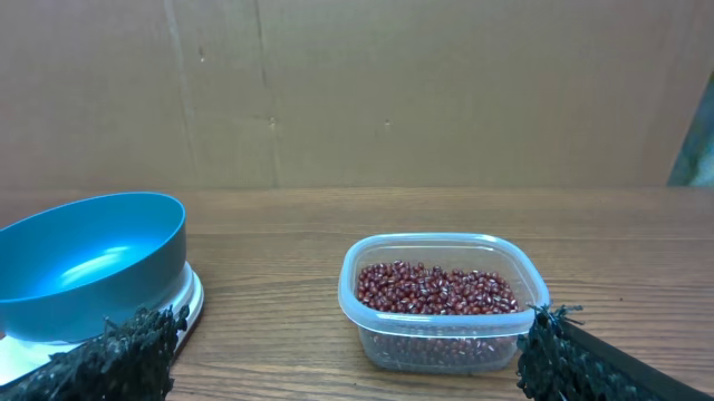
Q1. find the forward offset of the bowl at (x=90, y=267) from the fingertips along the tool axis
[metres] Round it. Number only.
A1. 0.23

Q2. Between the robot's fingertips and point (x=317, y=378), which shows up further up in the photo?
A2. the robot's fingertips

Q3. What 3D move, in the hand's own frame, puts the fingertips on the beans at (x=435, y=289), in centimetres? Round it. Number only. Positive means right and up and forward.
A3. 7, -13, 18

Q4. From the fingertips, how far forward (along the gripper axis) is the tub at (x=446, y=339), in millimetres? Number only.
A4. 121

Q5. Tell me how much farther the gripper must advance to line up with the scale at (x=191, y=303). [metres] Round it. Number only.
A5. 0.20

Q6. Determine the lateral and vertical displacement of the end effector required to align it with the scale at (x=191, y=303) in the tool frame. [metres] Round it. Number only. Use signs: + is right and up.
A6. -0.16, -0.16

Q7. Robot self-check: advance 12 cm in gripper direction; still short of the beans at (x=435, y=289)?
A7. yes

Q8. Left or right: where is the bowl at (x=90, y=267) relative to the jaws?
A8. left

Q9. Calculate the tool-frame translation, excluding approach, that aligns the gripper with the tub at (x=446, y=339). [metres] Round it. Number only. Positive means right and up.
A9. 0.07, -0.13

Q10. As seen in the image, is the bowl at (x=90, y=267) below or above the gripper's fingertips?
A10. above

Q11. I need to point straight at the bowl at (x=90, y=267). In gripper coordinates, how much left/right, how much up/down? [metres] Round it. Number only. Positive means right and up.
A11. -0.27, -0.15

